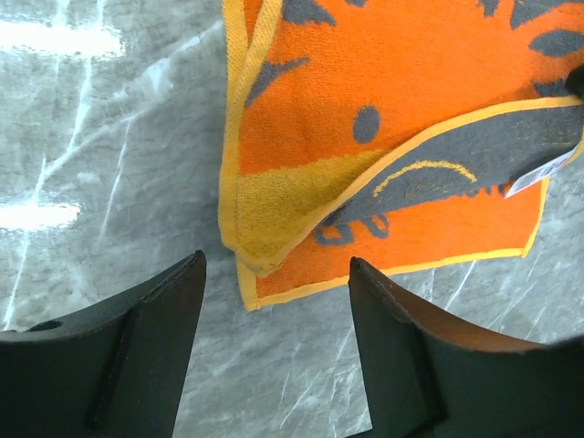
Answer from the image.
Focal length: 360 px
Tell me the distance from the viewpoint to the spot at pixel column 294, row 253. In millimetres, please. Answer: 212 millimetres
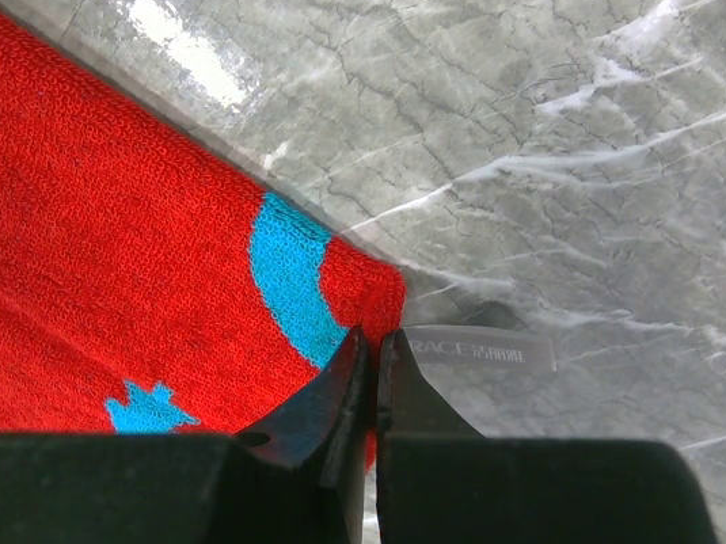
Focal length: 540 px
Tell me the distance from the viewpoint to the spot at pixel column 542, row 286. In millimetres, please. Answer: 138 millimetres
